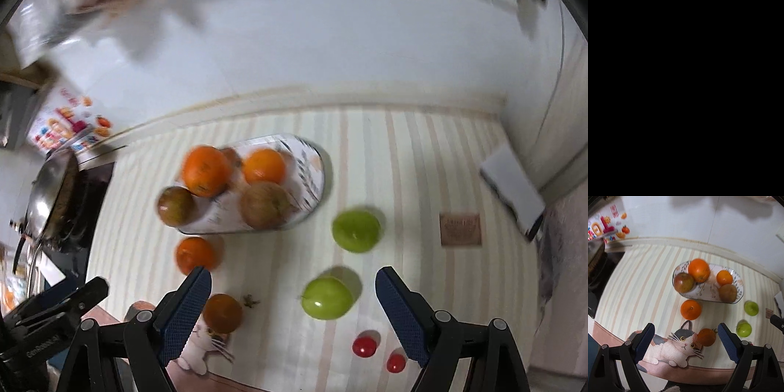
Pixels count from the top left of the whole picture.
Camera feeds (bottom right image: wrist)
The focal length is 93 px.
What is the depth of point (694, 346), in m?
0.270
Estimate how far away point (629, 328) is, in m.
0.278
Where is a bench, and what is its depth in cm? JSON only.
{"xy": [636, 280], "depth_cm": 34.3}
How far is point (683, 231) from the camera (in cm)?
32.9
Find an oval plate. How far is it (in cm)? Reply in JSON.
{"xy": [740, 284], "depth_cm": 32.7}
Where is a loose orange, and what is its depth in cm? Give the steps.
Location: (691, 309)
Endpoints: (680, 308), (701, 311)
Size in the image = √((701 - 680)² + (311 - 308)²) = 21 px
Physical size ≈ 6.4 cm
Distance from the camera = focal length × physical size / size in the image = 93 × 6.4 / 21 = 28.3 cm
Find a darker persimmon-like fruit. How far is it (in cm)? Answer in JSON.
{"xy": [706, 337], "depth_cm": 23.7}
